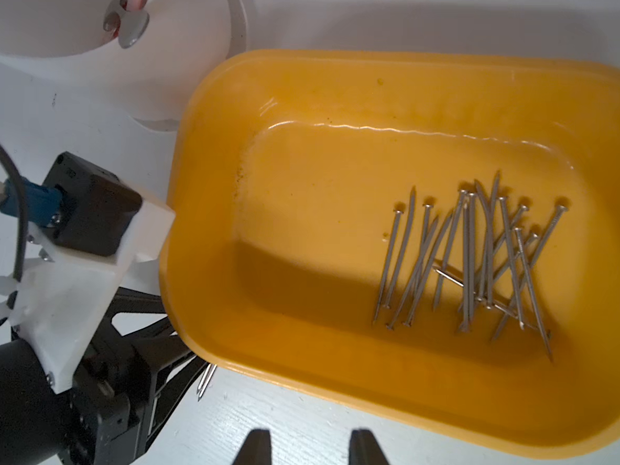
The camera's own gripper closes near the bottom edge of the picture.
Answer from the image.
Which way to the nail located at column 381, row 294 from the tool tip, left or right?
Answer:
Easy: right.
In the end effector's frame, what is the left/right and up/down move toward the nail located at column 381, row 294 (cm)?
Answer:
Shift 4.7 centimetres to the right and 4.2 centimetres down.
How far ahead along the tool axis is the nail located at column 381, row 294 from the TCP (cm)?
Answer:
13.2 centimetres from the fingertips.
